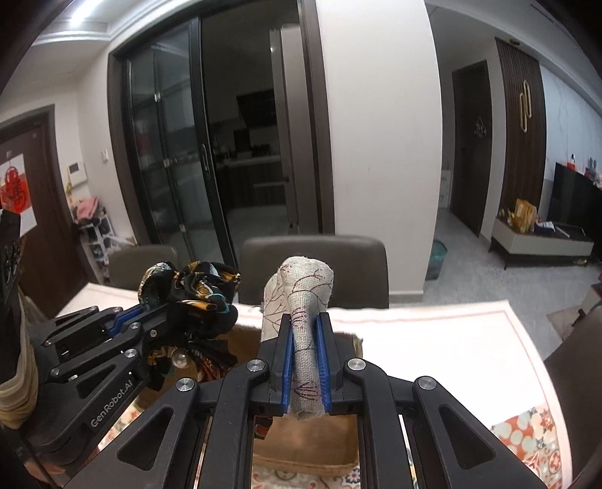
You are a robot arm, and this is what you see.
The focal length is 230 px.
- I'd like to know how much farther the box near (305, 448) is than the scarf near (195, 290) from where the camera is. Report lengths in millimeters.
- The gap is 100 mm.
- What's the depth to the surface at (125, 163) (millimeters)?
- Its depth is about 1257 mm.
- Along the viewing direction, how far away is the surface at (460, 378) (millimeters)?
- The surface at (460, 378) sits about 293 mm away.
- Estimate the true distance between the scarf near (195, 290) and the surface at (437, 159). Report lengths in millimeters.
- About 1256 mm apart.
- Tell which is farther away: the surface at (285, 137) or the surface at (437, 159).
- Looks like the surface at (285, 137).
